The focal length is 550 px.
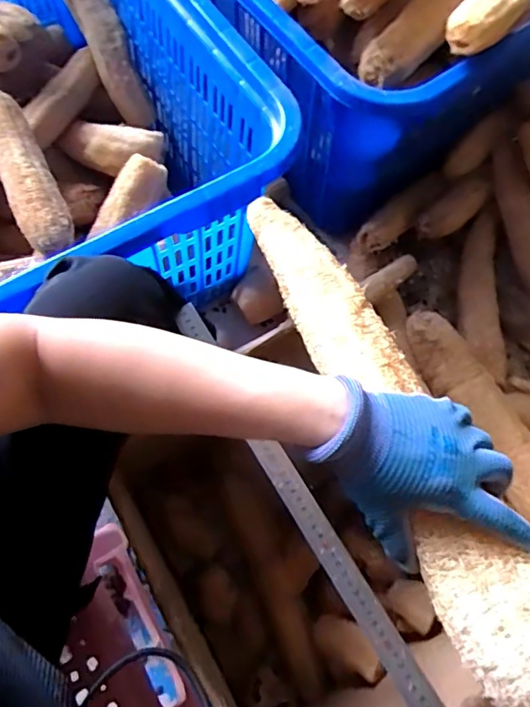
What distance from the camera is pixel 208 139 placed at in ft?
2.787

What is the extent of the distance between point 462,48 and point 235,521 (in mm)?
680

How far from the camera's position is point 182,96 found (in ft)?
2.743

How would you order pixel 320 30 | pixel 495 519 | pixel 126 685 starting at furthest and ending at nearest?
pixel 320 30, pixel 126 685, pixel 495 519

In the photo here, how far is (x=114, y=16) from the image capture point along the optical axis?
0.891 meters

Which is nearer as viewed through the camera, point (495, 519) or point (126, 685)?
point (495, 519)

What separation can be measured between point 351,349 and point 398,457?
0.117 meters

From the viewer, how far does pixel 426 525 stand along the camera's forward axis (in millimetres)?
379

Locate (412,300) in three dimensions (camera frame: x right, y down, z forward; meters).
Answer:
(0.282, -0.102, 1.051)

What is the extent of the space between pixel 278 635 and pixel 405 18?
824 millimetres

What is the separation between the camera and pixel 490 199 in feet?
3.213

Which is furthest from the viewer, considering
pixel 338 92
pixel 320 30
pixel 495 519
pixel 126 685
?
pixel 320 30

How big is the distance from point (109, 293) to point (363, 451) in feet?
0.843

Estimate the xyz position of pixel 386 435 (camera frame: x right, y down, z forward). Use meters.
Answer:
(0.079, 0.053, 0.361)

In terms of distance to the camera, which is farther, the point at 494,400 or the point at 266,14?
the point at 494,400

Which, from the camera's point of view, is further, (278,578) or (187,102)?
(187,102)

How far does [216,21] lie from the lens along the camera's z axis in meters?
0.690

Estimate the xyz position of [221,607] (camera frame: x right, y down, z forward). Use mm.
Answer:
(-60, 343, 758)

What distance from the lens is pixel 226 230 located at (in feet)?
2.439

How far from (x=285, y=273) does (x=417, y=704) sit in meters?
0.404

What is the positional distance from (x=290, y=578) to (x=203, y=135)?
66.5cm

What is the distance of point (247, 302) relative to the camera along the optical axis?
90.7 cm

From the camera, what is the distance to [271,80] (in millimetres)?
647
